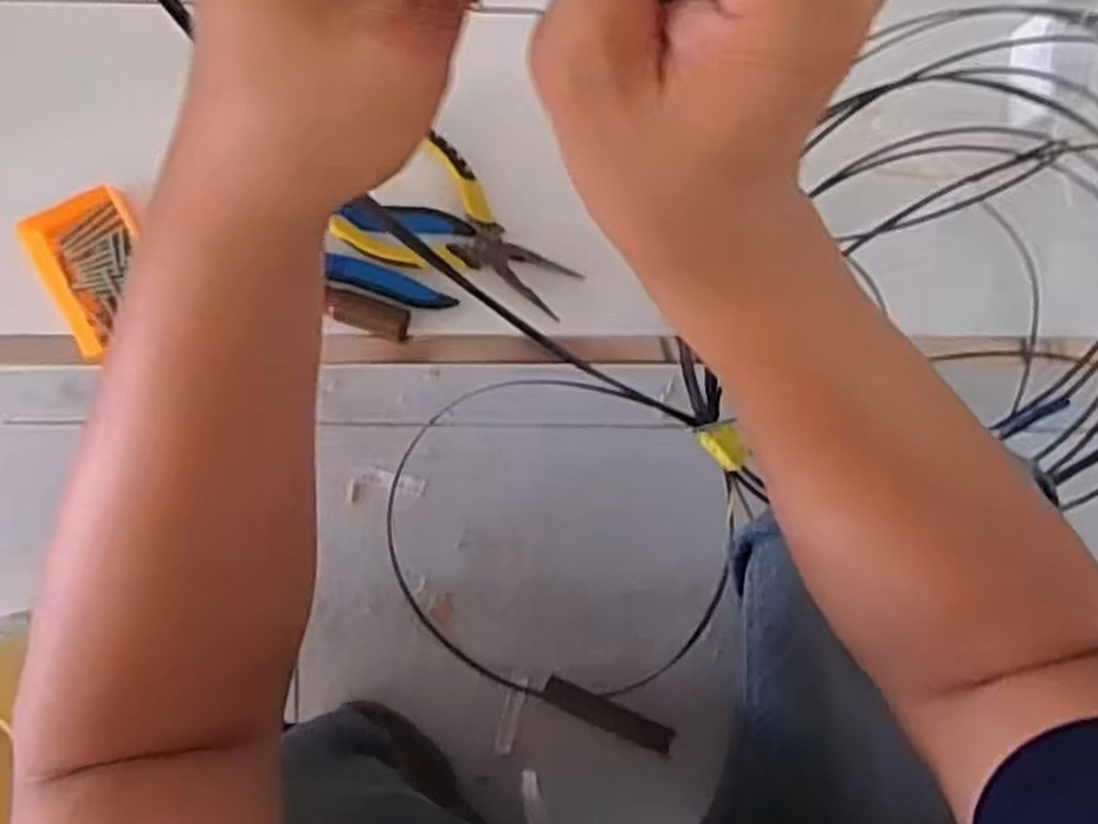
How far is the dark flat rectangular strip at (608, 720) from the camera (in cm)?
77.5
